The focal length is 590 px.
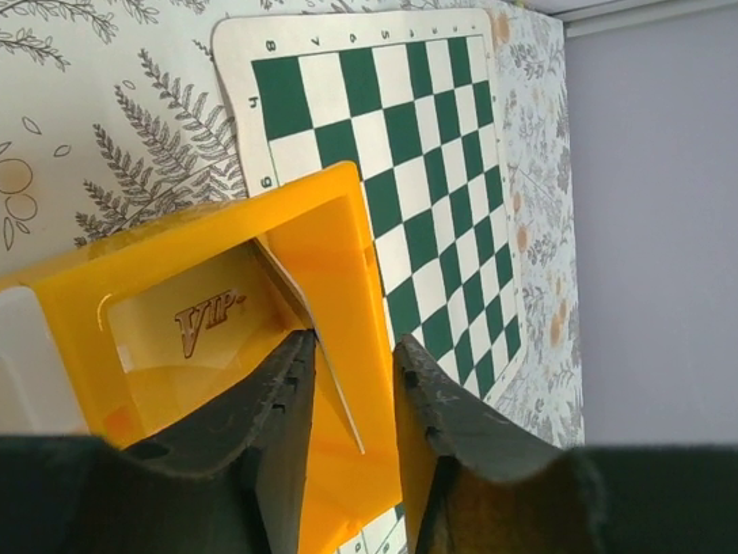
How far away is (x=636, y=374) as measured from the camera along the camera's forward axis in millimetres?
792

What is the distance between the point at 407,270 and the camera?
0.390 meters

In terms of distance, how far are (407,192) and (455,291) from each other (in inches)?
4.05

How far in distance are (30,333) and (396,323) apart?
0.282m

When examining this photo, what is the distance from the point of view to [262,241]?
0.719ft

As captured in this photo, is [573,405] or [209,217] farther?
[573,405]

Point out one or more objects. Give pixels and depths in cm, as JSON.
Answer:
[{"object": "bin", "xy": [352, 264], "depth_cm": 21.0}, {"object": "thin card", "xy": [281, 280], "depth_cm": 21.9}]

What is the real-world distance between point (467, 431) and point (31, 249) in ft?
0.537

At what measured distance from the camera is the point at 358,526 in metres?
0.264

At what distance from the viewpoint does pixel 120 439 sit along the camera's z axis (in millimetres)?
128

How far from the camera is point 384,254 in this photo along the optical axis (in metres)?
0.365

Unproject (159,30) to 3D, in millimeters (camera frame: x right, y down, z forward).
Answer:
(-82, -97, 225)

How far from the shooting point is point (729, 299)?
28.03 inches

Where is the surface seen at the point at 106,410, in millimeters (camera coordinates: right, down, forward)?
(-57, 29, 125)

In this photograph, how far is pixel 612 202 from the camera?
0.748 metres

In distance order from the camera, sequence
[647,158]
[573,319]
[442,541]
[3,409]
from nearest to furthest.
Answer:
[442,541]
[3,409]
[647,158]
[573,319]

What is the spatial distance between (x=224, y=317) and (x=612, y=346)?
2.327 ft

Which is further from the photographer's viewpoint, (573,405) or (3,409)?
(573,405)
